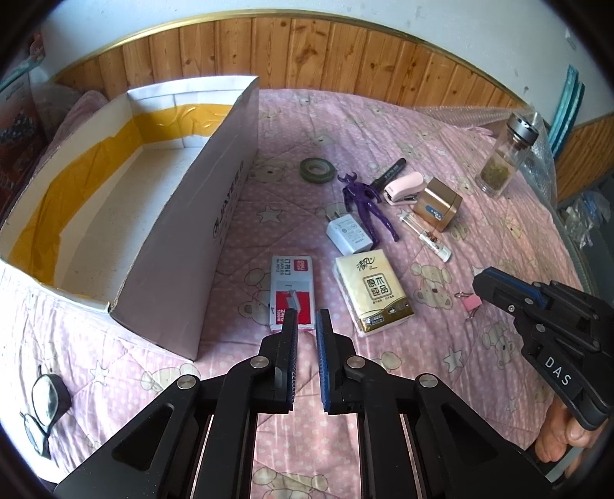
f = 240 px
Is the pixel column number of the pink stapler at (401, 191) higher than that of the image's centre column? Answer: yes
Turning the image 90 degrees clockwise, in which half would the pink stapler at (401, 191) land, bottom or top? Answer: bottom
